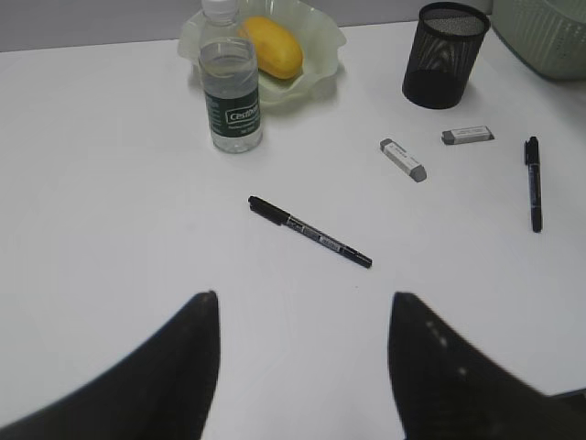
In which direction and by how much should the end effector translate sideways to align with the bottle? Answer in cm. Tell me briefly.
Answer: That's 6.6 cm to the left.
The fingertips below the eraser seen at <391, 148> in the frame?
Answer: Yes.
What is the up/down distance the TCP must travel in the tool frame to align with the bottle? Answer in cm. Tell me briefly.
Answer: It's 3.8 cm up.
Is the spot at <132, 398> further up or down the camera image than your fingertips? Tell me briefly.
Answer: The spot at <132, 398> is further down in the camera image.
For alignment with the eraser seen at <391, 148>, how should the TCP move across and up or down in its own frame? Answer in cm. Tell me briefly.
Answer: Go 10.7 cm to the right and 5.3 cm down.
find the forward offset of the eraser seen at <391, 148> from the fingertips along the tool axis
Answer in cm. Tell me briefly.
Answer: I'd say 40.0 cm.
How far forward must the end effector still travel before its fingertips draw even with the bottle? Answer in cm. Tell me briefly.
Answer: 35.4 cm along the approach axis.
